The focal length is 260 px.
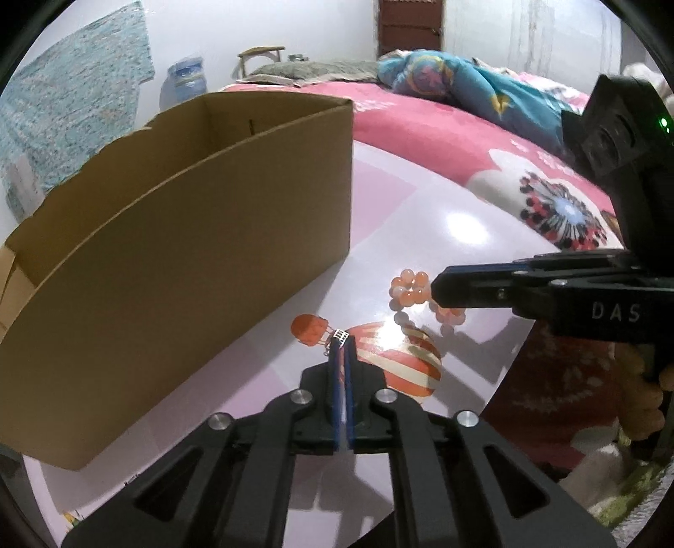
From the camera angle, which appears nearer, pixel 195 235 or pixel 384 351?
pixel 195 235

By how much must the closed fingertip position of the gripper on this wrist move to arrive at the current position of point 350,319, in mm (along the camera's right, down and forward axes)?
(8, -13, 31)

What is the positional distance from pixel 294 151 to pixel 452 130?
11.48 inches

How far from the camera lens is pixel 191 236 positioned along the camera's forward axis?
3.44 inches

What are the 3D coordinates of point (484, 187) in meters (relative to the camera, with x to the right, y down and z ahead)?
(0.149, -0.099, 0.222)

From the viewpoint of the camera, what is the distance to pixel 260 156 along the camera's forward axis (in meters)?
0.089

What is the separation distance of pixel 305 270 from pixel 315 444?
0.376 ft

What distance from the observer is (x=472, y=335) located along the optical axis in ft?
0.491

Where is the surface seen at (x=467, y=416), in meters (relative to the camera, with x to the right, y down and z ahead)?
(0.039, 0.040, 0.064)

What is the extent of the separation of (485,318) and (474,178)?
157 mm

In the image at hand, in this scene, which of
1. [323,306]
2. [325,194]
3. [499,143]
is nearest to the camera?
[325,194]

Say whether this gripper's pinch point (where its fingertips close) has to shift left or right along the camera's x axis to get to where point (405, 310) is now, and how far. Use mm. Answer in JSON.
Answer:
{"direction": "right", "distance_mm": 44}

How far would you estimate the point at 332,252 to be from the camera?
176 mm

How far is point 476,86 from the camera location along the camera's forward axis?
1.178ft

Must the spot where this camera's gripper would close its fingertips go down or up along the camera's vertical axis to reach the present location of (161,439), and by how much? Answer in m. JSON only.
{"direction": "down", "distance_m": 0.059}

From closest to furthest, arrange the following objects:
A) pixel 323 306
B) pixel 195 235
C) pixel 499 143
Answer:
1. pixel 195 235
2. pixel 323 306
3. pixel 499 143

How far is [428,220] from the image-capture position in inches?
7.92

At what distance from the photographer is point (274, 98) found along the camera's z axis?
0.137 m

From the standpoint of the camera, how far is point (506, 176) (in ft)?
0.704

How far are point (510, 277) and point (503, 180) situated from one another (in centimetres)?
18.4

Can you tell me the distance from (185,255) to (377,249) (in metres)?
0.138

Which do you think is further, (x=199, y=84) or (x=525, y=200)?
(x=199, y=84)

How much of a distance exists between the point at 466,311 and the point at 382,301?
0.194 feet

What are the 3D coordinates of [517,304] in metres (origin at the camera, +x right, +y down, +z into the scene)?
(0.076, 0.008, 0.091)

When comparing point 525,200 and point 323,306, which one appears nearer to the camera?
point 323,306

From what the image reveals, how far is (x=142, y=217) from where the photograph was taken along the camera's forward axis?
0.066m

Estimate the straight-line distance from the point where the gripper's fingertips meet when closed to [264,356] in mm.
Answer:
47
